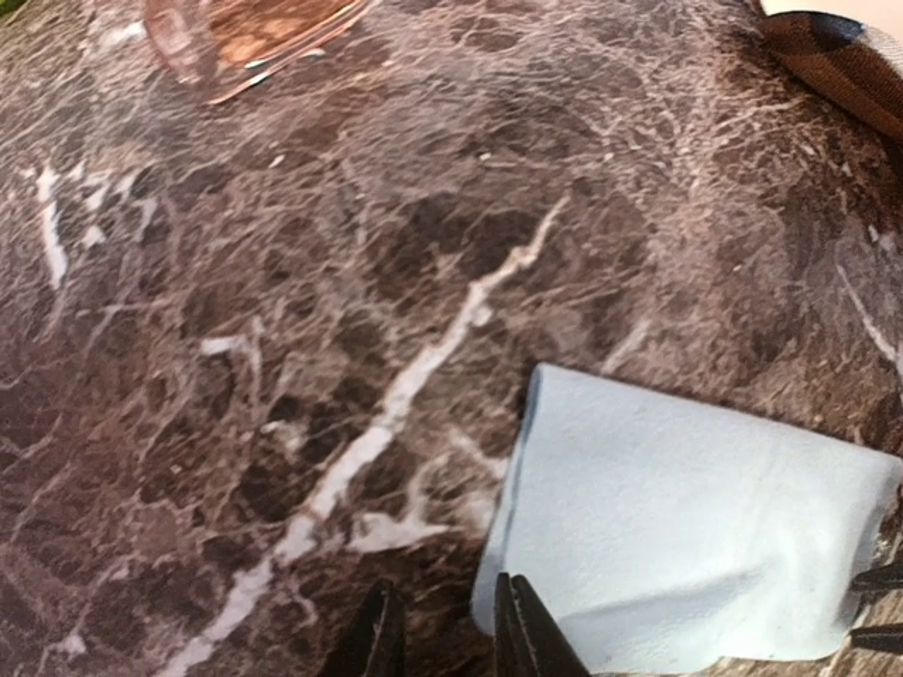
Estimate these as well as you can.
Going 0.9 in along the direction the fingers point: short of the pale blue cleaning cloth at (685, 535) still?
No.
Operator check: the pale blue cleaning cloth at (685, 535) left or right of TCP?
Right.
